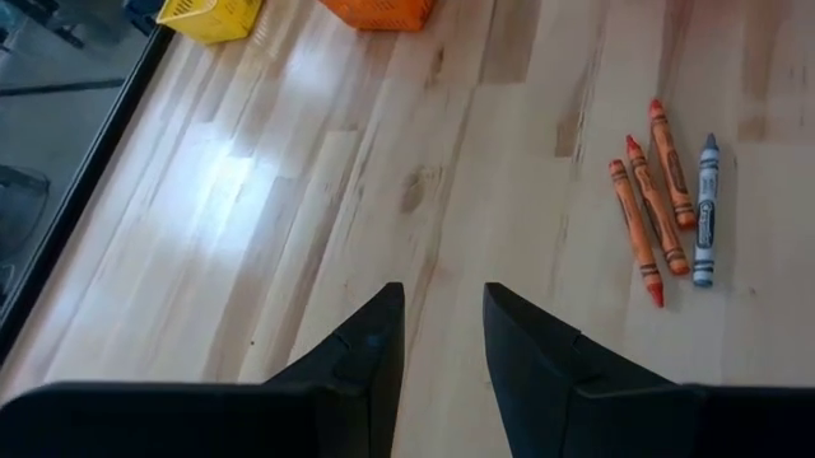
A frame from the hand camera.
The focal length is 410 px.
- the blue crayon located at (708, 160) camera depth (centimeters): 23.0
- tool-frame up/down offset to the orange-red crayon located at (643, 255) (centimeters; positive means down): 3.4
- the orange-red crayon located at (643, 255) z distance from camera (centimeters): 22.8
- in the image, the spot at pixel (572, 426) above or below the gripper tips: below
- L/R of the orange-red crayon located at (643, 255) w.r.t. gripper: right
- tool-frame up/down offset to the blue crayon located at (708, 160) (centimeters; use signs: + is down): -1.5
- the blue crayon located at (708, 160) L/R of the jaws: right
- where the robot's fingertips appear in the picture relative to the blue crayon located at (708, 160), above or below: below
